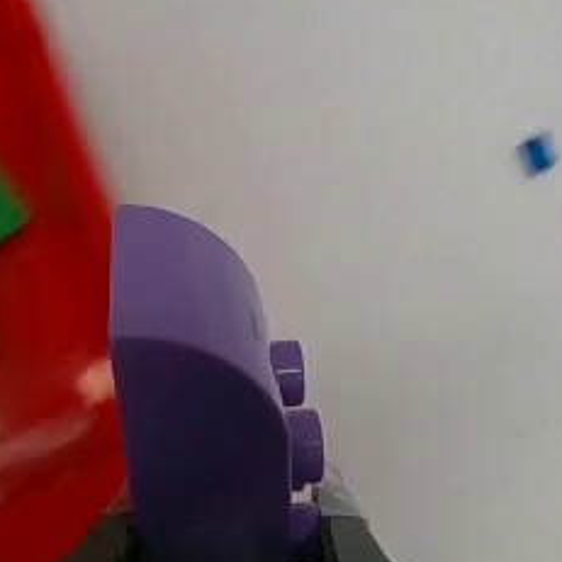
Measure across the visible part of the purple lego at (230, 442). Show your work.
Real size ≈ 2.5 cm
Opposite edges: (127, 457), (320, 430)
Apparent size = √((320 − 127)² + (457 − 430)²) = 195 px
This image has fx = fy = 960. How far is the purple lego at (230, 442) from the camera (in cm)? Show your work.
Distance from the camera = focal length × real size ÷ apparent size = 960 × 2.5 ÷ 195 = 12.3 cm
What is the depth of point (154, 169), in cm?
38.3
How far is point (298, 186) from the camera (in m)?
0.40
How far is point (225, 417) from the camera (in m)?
0.11
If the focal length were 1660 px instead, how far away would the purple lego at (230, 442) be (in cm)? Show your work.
Distance from the camera = focal length × real size ÷ apparent size = 1660 × 2.5 ÷ 195 = 21.3 cm
